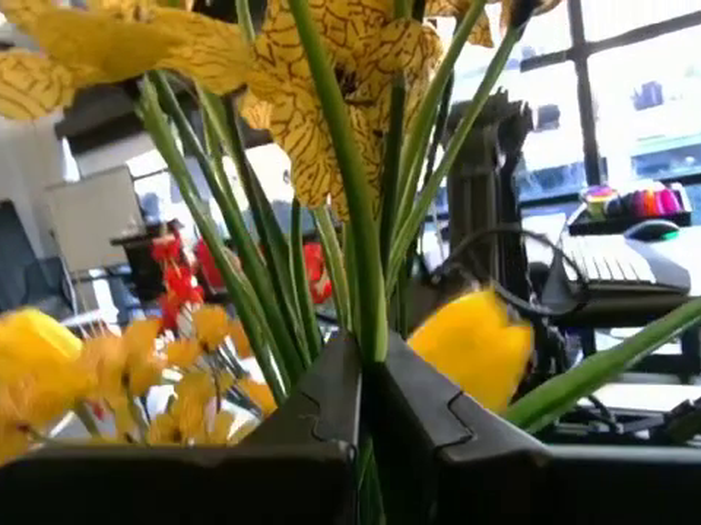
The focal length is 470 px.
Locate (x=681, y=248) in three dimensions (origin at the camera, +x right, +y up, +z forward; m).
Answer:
(0.712, 0.030, 1.053)

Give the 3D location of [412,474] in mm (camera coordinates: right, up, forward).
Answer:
(10, -33, 74)

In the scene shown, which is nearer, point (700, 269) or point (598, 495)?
point (598, 495)

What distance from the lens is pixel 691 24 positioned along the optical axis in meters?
2.773

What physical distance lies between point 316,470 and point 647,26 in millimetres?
3575

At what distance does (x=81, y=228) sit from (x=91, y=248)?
0.492 ft

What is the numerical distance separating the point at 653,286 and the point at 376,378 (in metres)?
0.892

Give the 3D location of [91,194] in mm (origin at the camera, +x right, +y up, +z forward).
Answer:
(-1590, 416, 2803)

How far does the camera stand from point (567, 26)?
9.785 ft

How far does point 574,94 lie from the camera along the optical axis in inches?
118.65

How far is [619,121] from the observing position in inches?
117.44

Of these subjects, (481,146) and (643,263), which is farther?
(643,263)

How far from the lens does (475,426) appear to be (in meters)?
0.064

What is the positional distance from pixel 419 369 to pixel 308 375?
0.019m

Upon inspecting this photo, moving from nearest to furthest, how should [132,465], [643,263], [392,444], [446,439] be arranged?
[132,465]
[446,439]
[392,444]
[643,263]

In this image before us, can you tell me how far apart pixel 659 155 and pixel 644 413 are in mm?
2905

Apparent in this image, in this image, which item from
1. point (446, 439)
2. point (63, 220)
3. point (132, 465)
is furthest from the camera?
point (63, 220)

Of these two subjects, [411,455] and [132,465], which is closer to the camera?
[132,465]

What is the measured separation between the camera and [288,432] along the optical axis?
2.42 inches

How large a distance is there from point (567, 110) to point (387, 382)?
3.398m

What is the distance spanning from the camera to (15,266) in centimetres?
283.7

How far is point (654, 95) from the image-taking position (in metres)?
2.897

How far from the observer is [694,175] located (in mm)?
2866
